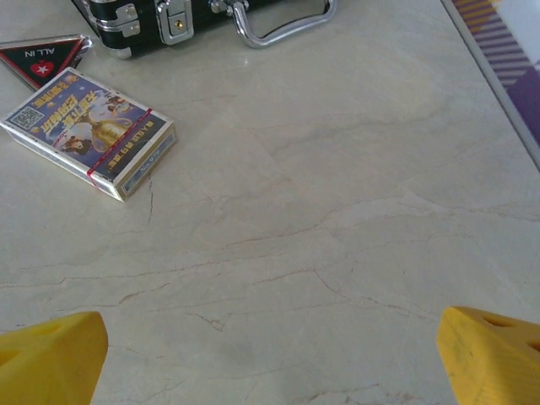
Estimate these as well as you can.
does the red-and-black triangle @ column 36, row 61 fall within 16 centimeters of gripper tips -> Nope
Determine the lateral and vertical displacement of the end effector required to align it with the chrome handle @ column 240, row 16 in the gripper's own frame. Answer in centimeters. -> Left: 2.3 centimeters, then up: 9.0 centimeters
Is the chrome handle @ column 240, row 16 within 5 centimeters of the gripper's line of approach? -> Nope
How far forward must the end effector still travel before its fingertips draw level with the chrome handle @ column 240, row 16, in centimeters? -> Around 23.3 centimeters
